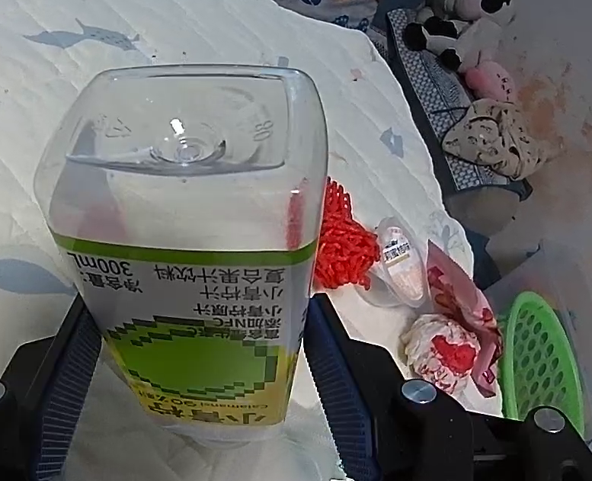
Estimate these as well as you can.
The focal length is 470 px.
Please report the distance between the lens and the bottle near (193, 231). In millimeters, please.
It's 78 millimeters away.
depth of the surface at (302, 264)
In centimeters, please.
Depth: 8.6 centimeters.
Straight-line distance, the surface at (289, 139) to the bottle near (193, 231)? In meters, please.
Around 0.024 meters.
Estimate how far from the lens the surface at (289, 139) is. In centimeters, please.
8.4 centimeters, roughly.
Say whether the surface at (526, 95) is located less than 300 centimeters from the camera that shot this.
Yes.
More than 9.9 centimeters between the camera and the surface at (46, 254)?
Yes.
